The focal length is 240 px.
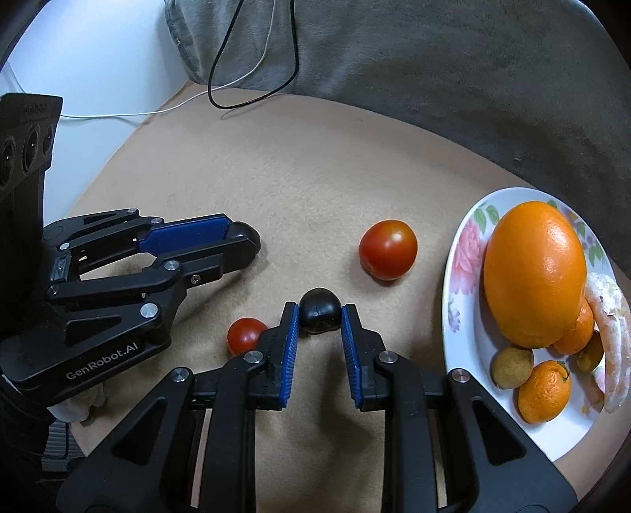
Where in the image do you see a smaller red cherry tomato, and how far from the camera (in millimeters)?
(245,336), 108 millimeters

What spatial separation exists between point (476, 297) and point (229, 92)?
0.361 m

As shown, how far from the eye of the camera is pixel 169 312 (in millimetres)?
78

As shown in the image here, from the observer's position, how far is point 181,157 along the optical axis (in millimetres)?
212

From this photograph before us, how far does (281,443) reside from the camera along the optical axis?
0.096 metres

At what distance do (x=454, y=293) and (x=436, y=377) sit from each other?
45mm

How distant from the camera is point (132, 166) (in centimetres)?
22.6

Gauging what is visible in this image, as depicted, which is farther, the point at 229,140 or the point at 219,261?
the point at 229,140

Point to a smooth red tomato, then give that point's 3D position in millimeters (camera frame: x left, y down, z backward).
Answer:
[387, 255], at (-35, 3, -117)

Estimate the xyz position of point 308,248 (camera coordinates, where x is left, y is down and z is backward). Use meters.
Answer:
(0.005, -0.001, -0.148)

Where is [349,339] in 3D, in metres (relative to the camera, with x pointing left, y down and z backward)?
(-0.013, 0.036, -0.091)

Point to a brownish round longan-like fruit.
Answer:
(512, 367)

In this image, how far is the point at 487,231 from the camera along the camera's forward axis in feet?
0.384

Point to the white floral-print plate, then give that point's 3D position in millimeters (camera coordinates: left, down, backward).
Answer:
[465,253], at (-78, 2, -110)

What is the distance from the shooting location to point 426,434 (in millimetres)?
43

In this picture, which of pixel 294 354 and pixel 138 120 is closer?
pixel 294 354

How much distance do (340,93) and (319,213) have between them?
148 mm

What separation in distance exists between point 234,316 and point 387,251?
0.093 m

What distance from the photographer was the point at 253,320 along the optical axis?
4.62 inches

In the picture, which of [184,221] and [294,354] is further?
[184,221]

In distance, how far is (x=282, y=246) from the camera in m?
0.151
